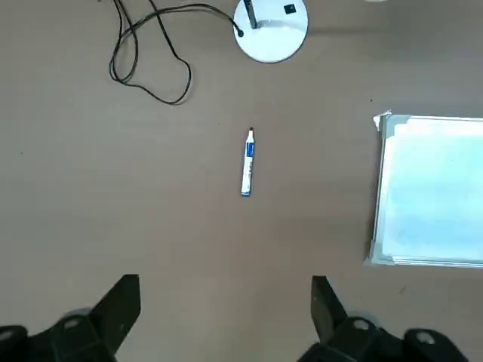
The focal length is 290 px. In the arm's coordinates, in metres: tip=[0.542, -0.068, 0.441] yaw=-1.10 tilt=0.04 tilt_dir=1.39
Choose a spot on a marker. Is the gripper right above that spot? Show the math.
Marker: at (246, 162)
Spot straight below the gripper: (248, 188)
Gap right in the image ≈ -0.005 m
Gap up in the image ≈ 0.051 m
Image right, in the arm's axes = (cos(yaw), sin(yaw)) = (cos(-1.10), sin(-1.10)) = (0.454, -0.891)
Image up, in the arm's axes = (-sin(yaw), cos(yaw)) = (0.891, 0.454)
Move = gap right × image right + gap up × image up = -0.005 × (0.454, -0.891) + 0.051 × (0.891, 0.454) = (0.043, 0.028) m
Goal = tip + move = (0.542, -0.068) + (0.043, 0.028) = (0.585, -0.040) m
Distance to move = √(0.043² + 0.028²) = 0.051 m
Lined up (within 0.02 m)? 0.051 ≥ 0.02, so no
